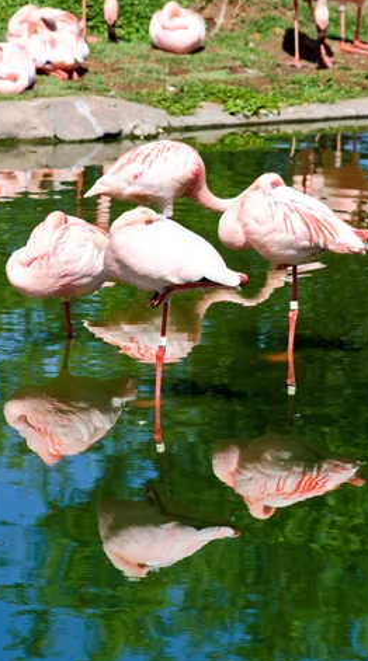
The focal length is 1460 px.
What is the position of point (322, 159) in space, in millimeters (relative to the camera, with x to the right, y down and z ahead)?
(937, -1161, 9898)

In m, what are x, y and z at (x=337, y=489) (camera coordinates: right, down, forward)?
(0.51, 0.53, 4.88)

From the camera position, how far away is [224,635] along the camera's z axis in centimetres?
396

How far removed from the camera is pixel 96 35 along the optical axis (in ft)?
43.1

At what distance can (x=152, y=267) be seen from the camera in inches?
208

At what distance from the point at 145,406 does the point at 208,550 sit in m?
1.22

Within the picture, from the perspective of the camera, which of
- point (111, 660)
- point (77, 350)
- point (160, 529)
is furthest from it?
point (77, 350)

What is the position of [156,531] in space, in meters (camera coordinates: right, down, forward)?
(-0.08, 0.62, 4.56)

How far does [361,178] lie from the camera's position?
366 inches

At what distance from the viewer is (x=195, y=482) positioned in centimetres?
493

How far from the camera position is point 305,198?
5.87 m

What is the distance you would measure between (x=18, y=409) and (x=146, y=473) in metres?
0.77

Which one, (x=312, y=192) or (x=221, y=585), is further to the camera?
(x=312, y=192)

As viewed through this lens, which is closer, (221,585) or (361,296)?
(221,585)

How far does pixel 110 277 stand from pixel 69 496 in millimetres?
1303

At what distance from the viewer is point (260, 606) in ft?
13.5

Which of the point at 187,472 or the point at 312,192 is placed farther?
the point at 312,192

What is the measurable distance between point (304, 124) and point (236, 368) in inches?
210

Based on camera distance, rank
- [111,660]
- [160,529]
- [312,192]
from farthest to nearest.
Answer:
[312,192] > [160,529] > [111,660]

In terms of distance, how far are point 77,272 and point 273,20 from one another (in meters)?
7.67

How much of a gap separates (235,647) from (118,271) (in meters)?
1.96

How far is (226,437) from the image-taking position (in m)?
5.29

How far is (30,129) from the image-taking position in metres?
10.2
